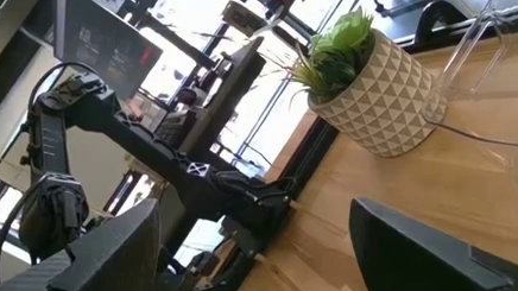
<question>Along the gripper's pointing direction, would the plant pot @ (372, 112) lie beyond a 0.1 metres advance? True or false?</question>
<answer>true</answer>
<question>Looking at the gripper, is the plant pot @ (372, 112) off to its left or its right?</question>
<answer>Hmm, right.</answer>
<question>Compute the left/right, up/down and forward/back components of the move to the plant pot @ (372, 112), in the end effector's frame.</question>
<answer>Shift 0.171 metres right, 0.068 metres down and 0.357 metres forward.</answer>
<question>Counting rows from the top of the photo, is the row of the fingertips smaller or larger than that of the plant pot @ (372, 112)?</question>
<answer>The row number is larger for the fingertips.</answer>
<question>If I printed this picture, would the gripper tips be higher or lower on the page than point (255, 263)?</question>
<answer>In the picture, the gripper tips appear higher than point (255, 263).</answer>
